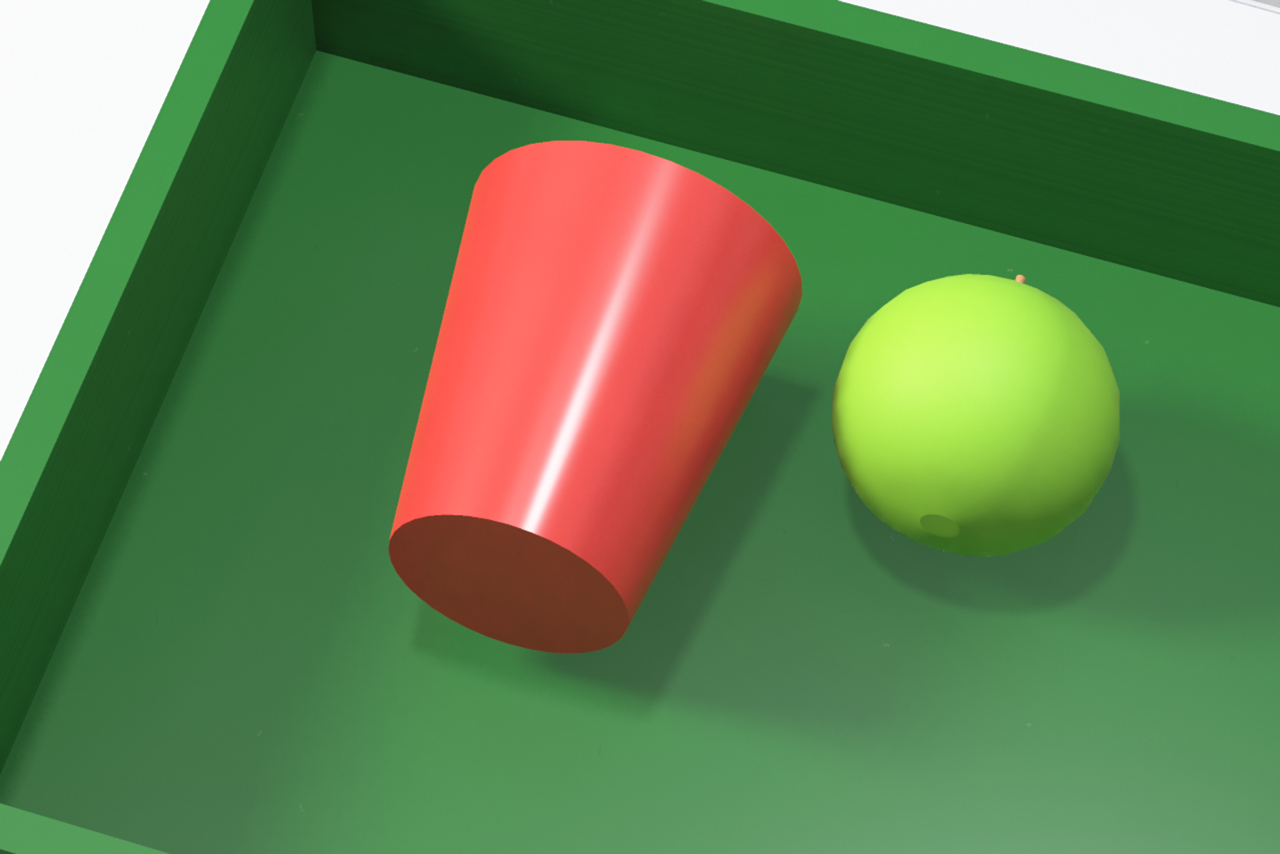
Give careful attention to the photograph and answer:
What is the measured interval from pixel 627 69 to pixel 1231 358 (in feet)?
0.60

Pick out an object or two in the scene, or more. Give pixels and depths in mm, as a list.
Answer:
- cup (583, 388): 1117 mm

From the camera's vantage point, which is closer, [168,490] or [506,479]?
[506,479]

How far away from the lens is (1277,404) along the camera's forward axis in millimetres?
1212

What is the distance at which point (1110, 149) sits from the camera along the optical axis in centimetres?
119.0

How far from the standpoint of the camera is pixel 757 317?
1.15m

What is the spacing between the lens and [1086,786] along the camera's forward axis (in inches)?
45.39

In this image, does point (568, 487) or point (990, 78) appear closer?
point (568, 487)

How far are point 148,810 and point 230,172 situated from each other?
18.1 centimetres

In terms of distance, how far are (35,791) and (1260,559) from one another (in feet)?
1.08

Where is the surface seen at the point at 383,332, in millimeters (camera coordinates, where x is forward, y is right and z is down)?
(1222, -70, -26)

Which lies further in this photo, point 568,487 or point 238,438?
point 238,438

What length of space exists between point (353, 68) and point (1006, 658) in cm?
25.9

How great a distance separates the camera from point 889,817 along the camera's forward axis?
114.8 cm

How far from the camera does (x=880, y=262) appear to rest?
4.050ft

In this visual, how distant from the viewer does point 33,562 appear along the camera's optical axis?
1.13 metres

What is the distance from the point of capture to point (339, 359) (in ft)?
4.00

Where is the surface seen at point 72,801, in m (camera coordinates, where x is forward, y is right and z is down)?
(1.149, -0.146, 0.096)
